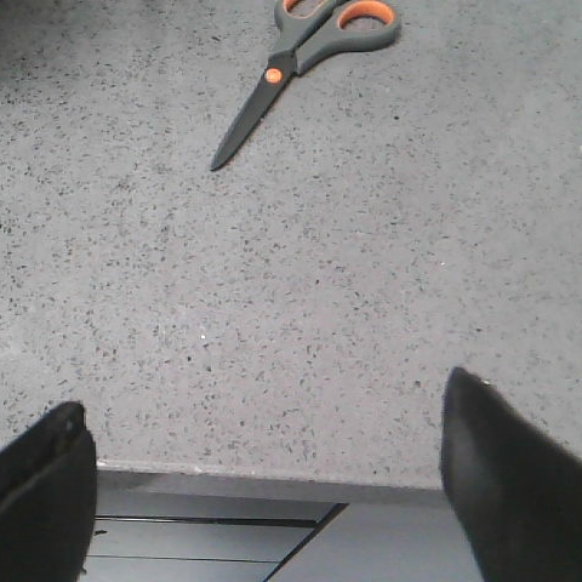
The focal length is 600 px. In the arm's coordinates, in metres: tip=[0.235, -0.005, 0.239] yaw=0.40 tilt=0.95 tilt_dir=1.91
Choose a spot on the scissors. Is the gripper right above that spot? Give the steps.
Scissors: pixel (314, 36)
Spot straight below the gripper: (247, 558)
Offset right in the picture ≈ 0.041 m
Offset up in the picture ≈ 0.304 m
Picture right, in the arm's axes = (cos(yaw), sin(yaw)) = (cos(0.40), sin(0.40)) = (0.921, 0.389)
Picture up, in the arm's axes = (-sin(yaw), cos(yaw)) = (-0.389, 0.921)
Move = offset right × picture right + offset up × picture up = 0.041 × (0.921, 0.389) + 0.304 × (-0.389, 0.921) = (-0.080, 0.296) m
Target = tip + move = (0.235, -0.005) + (-0.080, 0.296) = (0.155, 0.291) m
Distance to move = √((-0.080)² + 0.296²) = 0.307 m
Lined up (within 0.02 m)? 0.307 ≥ 0.02, so no
